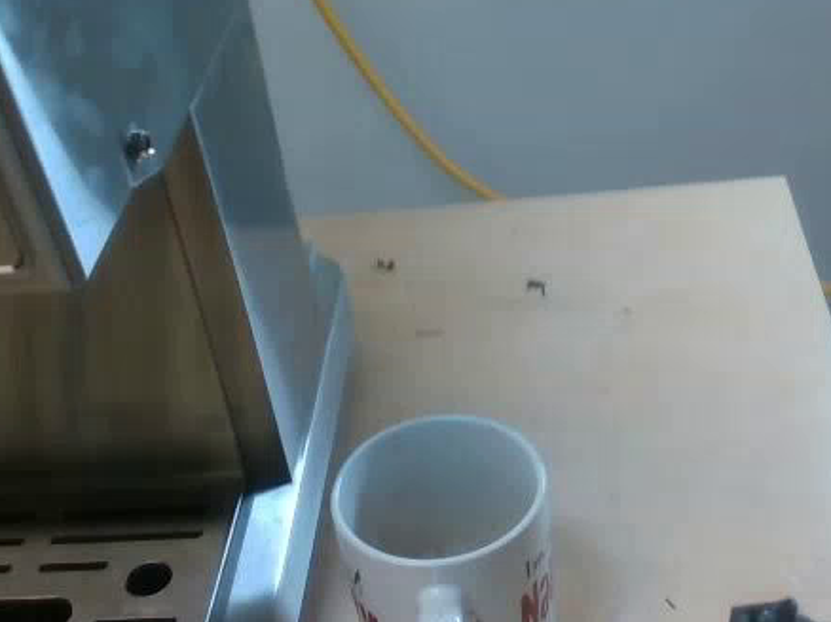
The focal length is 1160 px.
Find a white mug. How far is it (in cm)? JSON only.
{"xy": [443, 499], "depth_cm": 47.5}
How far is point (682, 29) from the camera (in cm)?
129.7
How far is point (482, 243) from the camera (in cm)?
73.9
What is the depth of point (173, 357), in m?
0.474
